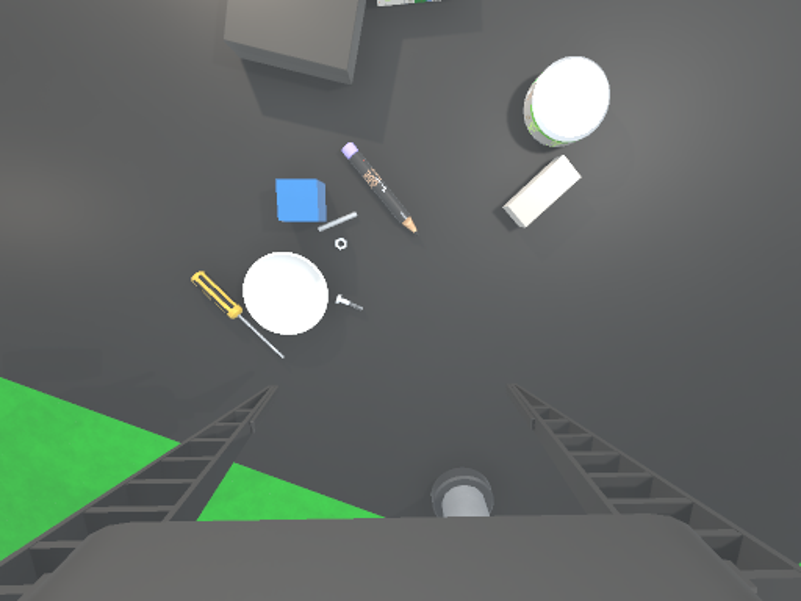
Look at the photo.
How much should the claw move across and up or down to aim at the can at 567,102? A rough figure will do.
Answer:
Shift 7 in to the right and 8 in up.
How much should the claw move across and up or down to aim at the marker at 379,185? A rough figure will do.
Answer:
Shift 1 in to the left and 5 in up.
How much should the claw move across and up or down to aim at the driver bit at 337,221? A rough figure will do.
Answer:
Shift 3 in to the left and 3 in up.
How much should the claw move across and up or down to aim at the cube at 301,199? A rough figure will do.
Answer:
Shift 4 in to the left and 4 in up.
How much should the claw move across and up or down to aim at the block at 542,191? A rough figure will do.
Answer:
Shift 7 in to the right and 4 in up.
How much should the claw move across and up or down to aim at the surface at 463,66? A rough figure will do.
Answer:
Shift 3 in to the right and 10 in up.
